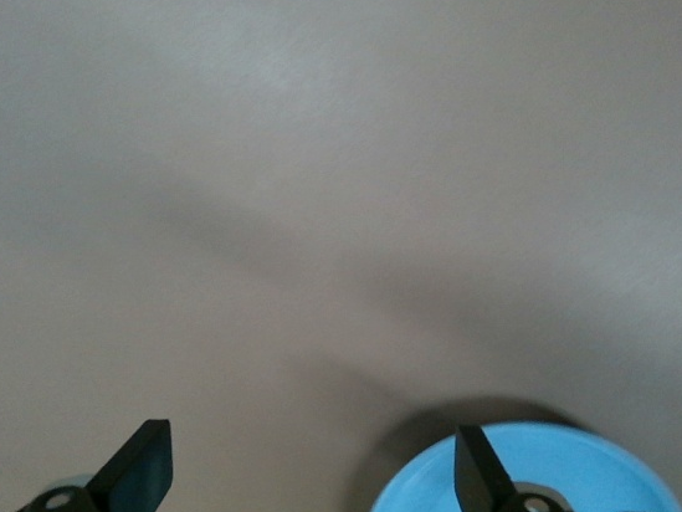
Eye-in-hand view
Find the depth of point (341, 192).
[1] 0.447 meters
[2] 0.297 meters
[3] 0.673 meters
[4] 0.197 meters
2
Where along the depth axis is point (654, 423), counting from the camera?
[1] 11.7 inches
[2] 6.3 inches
1
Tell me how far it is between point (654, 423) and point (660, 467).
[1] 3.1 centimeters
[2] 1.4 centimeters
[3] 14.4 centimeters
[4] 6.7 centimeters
1
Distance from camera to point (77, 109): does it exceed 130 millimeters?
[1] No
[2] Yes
2
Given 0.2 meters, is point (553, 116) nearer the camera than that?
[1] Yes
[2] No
2
